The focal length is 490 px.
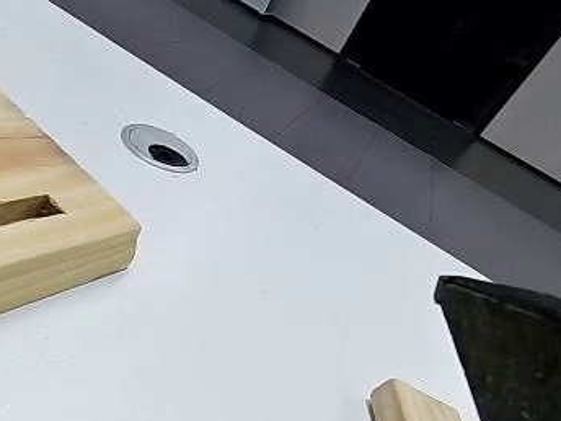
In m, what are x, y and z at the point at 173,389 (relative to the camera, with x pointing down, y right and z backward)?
(0.069, -0.041, -0.182)

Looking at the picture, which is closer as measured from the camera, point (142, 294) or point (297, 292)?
point (142, 294)

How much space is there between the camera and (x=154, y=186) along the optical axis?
0.964 feet

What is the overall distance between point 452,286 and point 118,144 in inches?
10.32

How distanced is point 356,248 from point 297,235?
0.051 metres

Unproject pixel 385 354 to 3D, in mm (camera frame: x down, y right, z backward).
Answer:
(79, 56, -274)

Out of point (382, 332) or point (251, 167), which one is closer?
point (382, 332)

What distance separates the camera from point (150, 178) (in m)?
0.299

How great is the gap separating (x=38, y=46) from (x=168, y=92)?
10.8 cm

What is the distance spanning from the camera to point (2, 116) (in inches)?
8.81

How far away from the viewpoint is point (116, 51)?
0.441 meters

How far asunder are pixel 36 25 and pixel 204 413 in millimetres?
362

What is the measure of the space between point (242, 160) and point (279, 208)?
0.185 ft

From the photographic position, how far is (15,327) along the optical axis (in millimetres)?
166

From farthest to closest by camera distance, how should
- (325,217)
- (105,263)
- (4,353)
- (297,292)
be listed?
(325,217)
(297,292)
(105,263)
(4,353)

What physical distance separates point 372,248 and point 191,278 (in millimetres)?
172

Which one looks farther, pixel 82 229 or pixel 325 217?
pixel 325 217

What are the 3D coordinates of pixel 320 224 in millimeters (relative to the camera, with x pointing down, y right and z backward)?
(10, 28, -363)

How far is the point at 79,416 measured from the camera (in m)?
0.153

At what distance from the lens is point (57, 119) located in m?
0.298

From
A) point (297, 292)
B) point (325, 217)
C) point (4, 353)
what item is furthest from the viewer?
point (325, 217)

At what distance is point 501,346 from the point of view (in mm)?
84

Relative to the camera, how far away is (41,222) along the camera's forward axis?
0.591 feet
